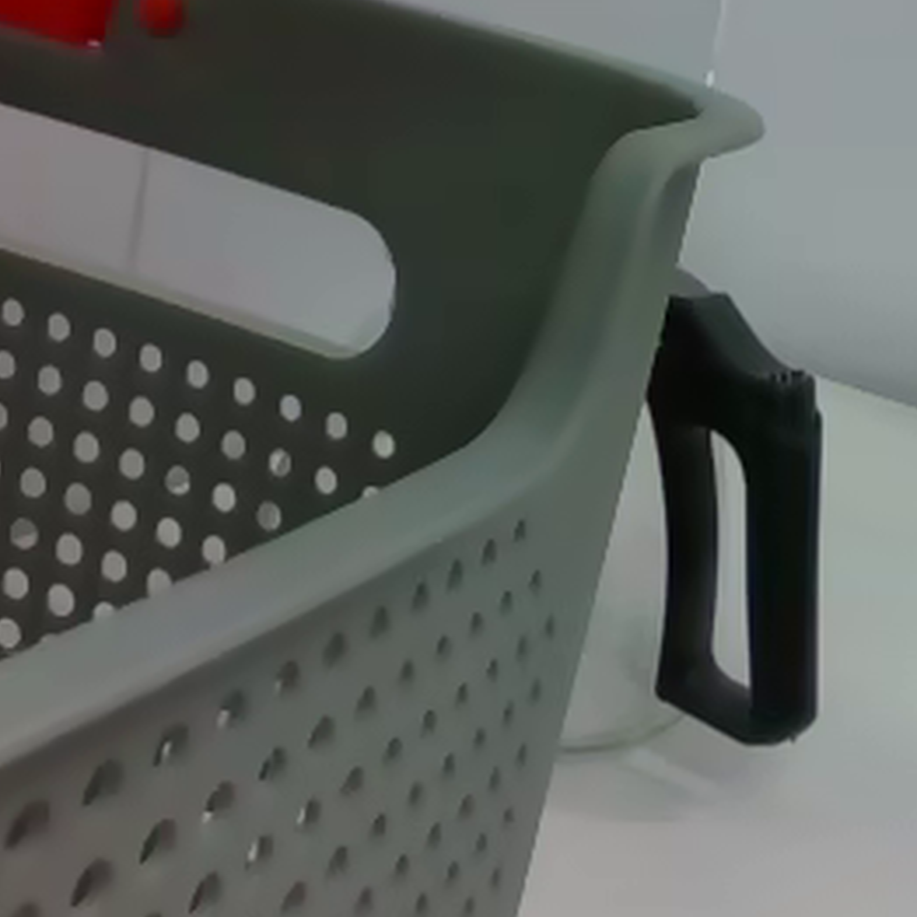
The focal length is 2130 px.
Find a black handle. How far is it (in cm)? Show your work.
Location: (715, 383)
Endpoints: (735, 309), (735, 740)
Apparent span = 740 − 309 = 431 px
Real span ≈ 10.7 cm
Depth = focal length × real span / apparent span = 2130 × 10.7 / 431 = 52.9 cm
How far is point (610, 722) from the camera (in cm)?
55.6
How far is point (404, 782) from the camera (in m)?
0.26
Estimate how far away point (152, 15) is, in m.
0.38
